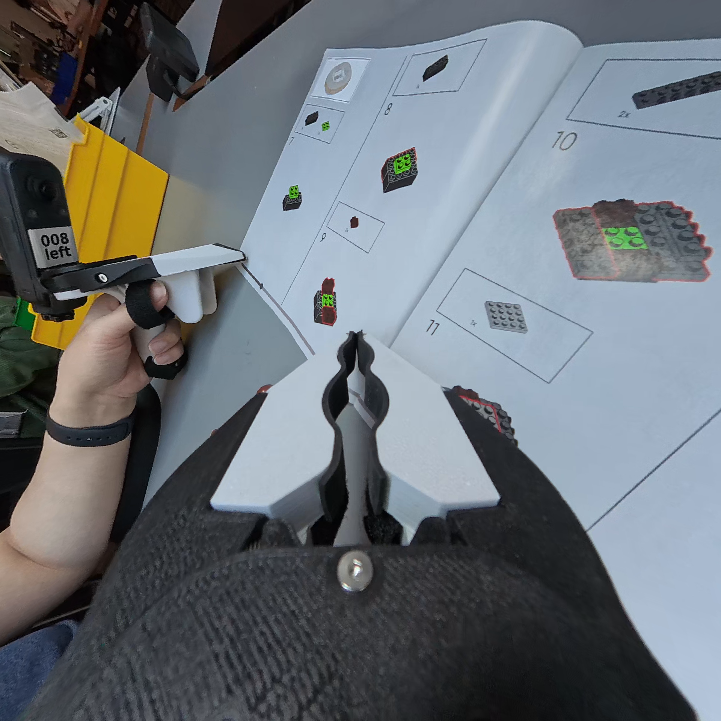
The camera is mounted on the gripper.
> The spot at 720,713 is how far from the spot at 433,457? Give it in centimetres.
about 9.7 centimeters
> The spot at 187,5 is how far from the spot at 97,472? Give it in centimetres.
about 388.2 centimeters
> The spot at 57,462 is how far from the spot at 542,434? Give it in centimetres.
about 40.3 centimeters
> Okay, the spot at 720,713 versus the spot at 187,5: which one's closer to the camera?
the spot at 720,713
